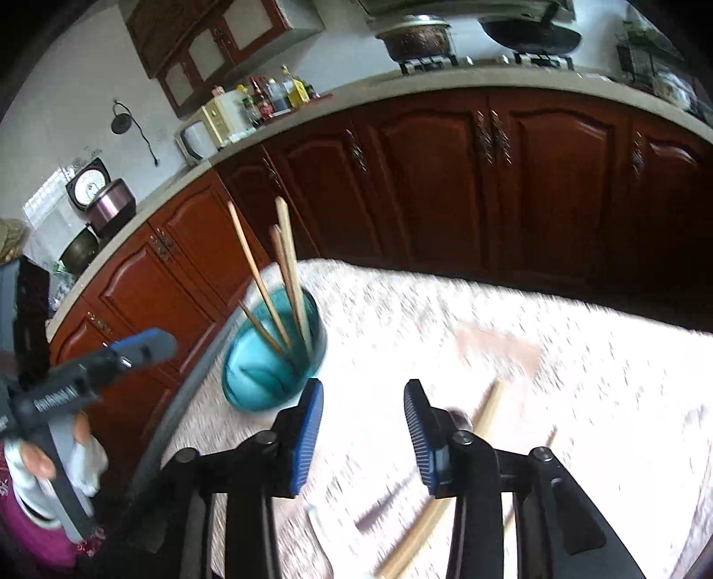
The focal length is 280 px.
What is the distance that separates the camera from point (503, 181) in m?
0.617

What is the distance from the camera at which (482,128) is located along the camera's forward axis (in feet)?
1.729

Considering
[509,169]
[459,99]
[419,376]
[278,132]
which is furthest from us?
[278,132]

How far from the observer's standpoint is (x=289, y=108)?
97.1cm

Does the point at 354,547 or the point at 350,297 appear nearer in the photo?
the point at 354,547

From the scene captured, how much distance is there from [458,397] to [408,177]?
2.315ft

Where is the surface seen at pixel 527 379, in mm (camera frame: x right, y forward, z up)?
(172, 239, -67)

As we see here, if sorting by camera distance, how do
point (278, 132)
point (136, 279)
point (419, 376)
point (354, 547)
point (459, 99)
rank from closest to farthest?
point (354, 547), point (419, 376), point (459, 99), point (278, 132), point (136, 279)

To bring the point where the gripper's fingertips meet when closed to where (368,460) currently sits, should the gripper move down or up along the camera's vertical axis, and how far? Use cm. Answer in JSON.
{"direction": "down", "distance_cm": 11.5}

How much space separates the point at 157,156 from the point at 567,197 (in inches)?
79.33

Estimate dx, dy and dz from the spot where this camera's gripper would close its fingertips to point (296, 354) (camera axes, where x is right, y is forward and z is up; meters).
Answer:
(-0.064, 0.132, -0.003)

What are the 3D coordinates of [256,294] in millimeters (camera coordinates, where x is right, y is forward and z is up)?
(-182, 451, 35)

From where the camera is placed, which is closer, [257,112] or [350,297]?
[350,297]

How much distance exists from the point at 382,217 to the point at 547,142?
61.6 cm

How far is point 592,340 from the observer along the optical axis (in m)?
0.201

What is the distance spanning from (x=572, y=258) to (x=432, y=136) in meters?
0.574

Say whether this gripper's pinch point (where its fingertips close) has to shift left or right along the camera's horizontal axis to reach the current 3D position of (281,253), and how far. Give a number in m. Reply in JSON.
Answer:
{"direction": "left", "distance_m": 0.069}

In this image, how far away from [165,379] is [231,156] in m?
1.047

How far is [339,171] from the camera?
0.840 metres

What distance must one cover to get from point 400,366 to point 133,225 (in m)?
1.147

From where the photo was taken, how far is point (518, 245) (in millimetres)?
752

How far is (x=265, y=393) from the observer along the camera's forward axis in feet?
0.854

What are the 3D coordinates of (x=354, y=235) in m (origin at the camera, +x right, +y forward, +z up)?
(-0.029, 1.063, 0.315)

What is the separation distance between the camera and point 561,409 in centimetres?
20.8

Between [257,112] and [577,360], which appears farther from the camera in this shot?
[257,112]

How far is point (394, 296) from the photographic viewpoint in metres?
0.330

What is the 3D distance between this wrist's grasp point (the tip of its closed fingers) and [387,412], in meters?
0.172
